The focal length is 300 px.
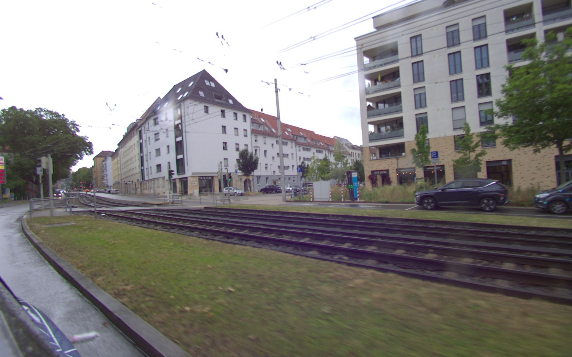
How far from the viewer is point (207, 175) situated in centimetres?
5275

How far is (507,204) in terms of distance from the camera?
46.1 feet

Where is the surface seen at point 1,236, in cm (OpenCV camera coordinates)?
(-1003, 206, 1065)

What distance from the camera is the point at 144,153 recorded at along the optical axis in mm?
66678

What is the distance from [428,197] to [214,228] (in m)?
11.5

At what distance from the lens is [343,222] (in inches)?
480

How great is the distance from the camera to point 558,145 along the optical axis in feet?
51.5

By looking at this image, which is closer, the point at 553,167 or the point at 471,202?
the point at 471,202

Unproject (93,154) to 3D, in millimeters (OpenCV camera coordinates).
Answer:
(-49566, -5859, 78223)

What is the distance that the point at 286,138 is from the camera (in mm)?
77999

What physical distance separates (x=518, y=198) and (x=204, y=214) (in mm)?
17589

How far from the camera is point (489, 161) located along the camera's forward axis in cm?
2993

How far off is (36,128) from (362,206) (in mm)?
75377

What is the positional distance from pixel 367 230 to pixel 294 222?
4.43 meters

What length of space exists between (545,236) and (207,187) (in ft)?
179

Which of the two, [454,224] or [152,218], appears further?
[152,218]

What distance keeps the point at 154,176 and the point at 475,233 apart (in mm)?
60781

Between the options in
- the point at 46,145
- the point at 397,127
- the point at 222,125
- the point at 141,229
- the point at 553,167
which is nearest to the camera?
the point at 141,229

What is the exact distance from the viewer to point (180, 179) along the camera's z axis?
5294cm

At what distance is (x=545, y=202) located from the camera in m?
13.2

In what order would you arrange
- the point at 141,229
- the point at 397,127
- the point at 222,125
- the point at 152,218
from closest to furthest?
the point at 141,229 → the point at 152,218 → the point at 397,127 → the point at 222,125

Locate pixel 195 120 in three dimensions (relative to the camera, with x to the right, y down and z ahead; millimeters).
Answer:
(-14958, -9625, 51600)

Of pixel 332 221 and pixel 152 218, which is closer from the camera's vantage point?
pixel 332 221
